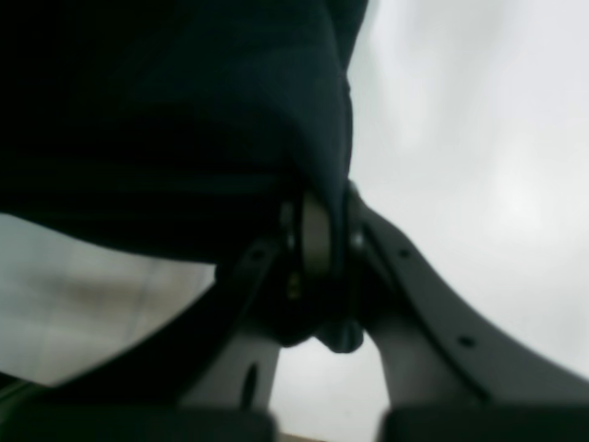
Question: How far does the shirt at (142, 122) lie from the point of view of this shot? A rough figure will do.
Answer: 15 centimeters

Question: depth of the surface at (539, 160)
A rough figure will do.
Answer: 15 centimeters

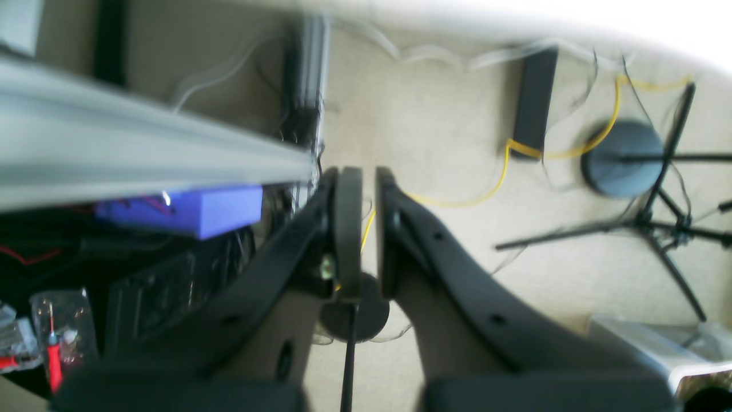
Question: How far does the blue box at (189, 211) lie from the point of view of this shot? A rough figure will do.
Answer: 26 centimeters

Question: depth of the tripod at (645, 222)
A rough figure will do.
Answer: 93 centimeters

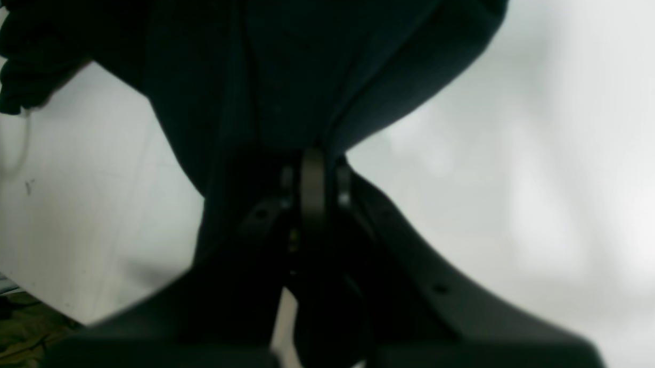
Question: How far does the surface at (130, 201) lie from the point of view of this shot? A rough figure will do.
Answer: 22 centimeters

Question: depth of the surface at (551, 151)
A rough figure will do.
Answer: 15 centimeters

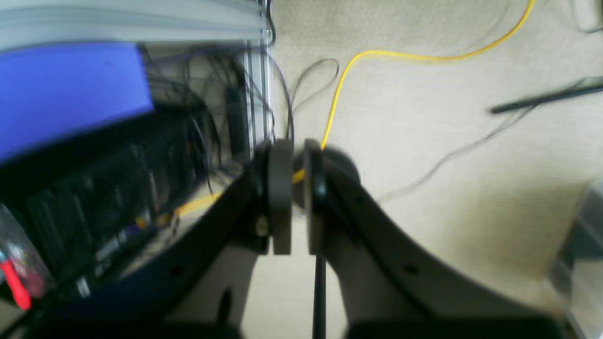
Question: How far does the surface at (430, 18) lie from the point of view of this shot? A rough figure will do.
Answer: 60 centimeters

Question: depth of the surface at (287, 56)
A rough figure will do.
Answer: 65 centimeters

